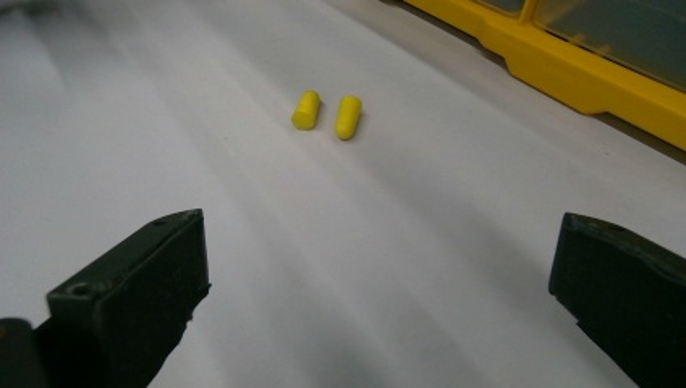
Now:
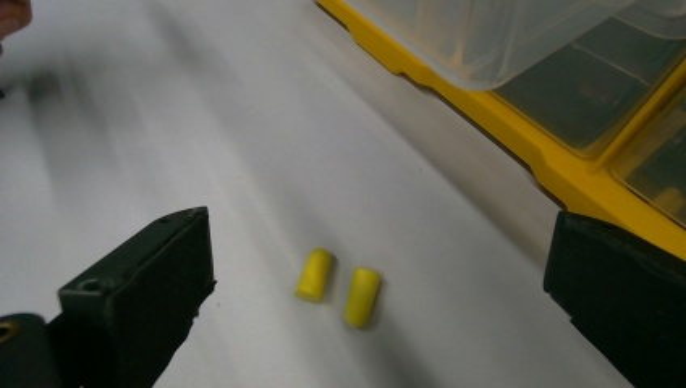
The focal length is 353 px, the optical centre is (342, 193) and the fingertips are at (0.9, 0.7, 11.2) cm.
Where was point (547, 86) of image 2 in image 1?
out of view
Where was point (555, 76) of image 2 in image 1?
out of view
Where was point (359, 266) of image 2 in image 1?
[345, 96]
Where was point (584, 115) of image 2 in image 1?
out of view
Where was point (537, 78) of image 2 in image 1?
out of view
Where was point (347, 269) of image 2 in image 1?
[333, 104]
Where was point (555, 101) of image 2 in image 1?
out of view
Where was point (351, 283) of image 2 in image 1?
[339, 108]
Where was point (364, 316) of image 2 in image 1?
[351, 127]
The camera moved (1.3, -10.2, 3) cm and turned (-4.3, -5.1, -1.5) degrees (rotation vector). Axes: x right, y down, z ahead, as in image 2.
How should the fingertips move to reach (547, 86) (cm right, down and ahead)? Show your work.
Same point in image 1: out of view, so can't triangulate
Depth ~ 15.9 cm
Right of the camera = (x - centre x) * depth / focal length = (547 - 342) * 15.9 / 353 = 9.2 cm
Down from the camera = (y - centre y) * depth / focal length = (86 - 193) * 15.9 / 353 = -4.8 cm
From the fingertips = (right, down, depth) - fingertips = (9.2, -4.8, 15.9) - (0.9, 0.7, 11.2) = (8.3, -5.5, 4.7) cm
If I closed now, would that point be between the fingertips? no
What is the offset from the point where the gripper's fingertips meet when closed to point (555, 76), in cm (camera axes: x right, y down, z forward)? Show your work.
Same point in image 1: out of view, so can't triangulate
Depth ~ 15.3 cm
Right of the camera = (x - centre x) * depth / focal length = (555 - 342) * 15.3 / 353 = 9.2 cm
Down from the camera = (y - centre y) * depth / focal length = (76 - 193) * 15.3 / 353 = -5.1 cm
From the fingertips = (right, down, depth) - fingertips = (9.2, -5.1, 15.3) - (0.9, 0.7, 11.2) = (8.3, -5.8, 4.1) cm
If I closed now, would that point be between the fingertips? no
